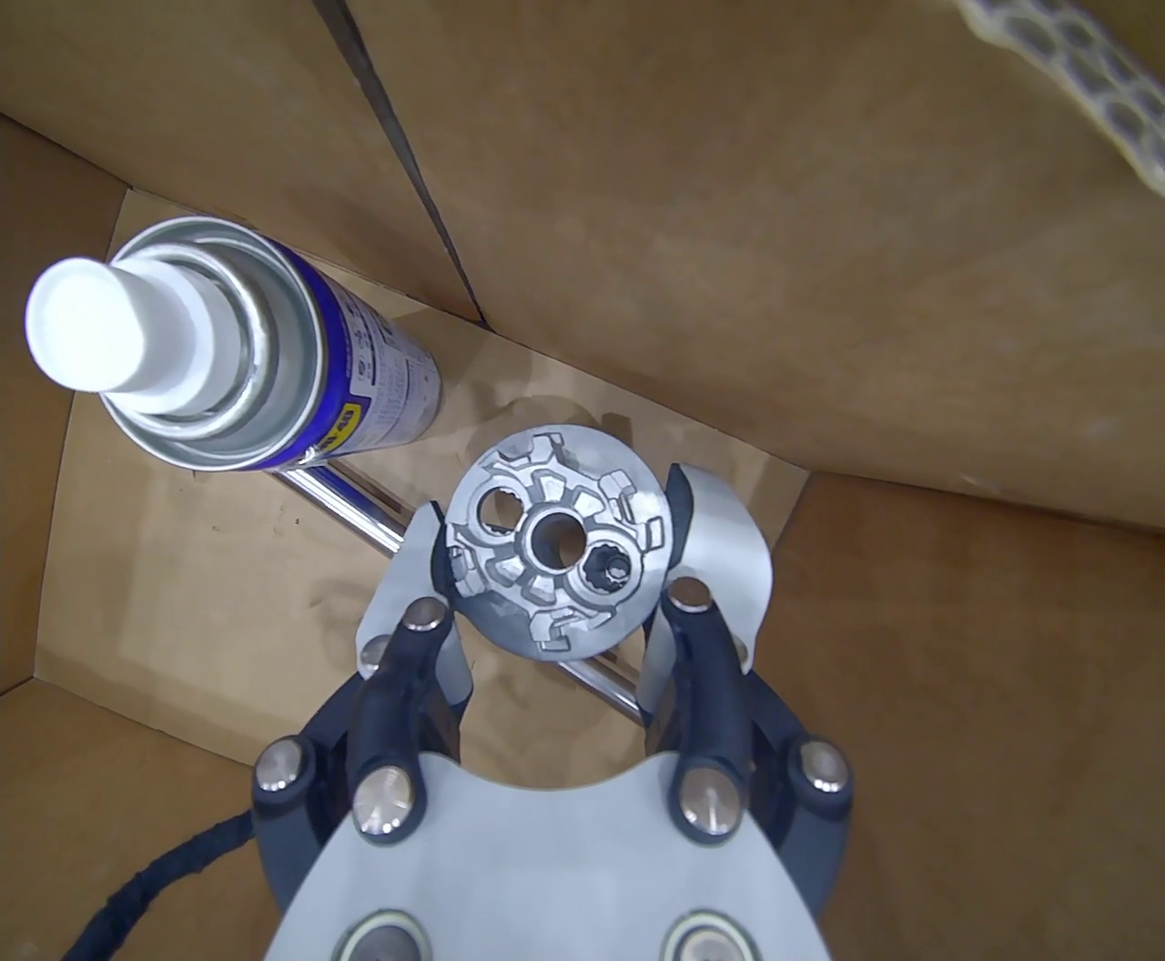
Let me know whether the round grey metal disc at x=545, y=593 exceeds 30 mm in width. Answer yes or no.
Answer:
Yes.
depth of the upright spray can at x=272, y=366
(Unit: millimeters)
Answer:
72 mm.
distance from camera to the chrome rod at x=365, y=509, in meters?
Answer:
0.165 m.
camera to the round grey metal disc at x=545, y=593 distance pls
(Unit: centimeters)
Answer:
10.2 cm.
